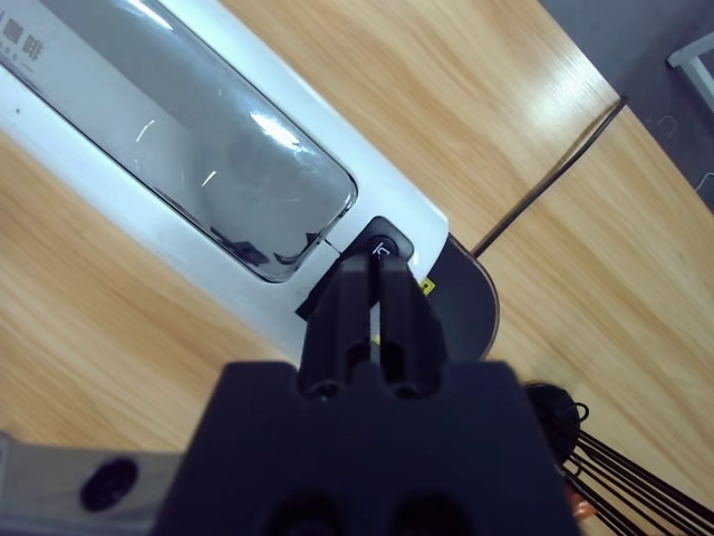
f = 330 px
**Question:** Measure the straight-line distance from the small black button at (385,243) to point (433,40).
[a] 62 cm
[b] 17 cm
[c] 118 cm
[d] 32 cm
**Answer:** [d] 32 cm

**Question:** What's the as-the-crow-flies distance from point (319,210) to point (523,232)?
[a] 32 cm
[b] 19 cm
**Answer:** [a] 32 cm

**Question:** Which one's further back, point (319,210) or point (523,232)?
[a] point (319,210)
[b] point (523,232)
**Answer:** [b] point (523,232)

**Question:** Compare the depth of the small black button at (385,243) and point (433,40); which is closer to the camera?
[a] the small black button at (385,243)
[b] point (433,40)
**Answer:** [a] the small black button at (385,243)

**Question:** Compute the depth of point (695,366) in camera coordinates.
[a] 194 cm
[b] 42 cm
[c] 90 cm
[d] 419 cm
**Answer:** [b] 42 cm

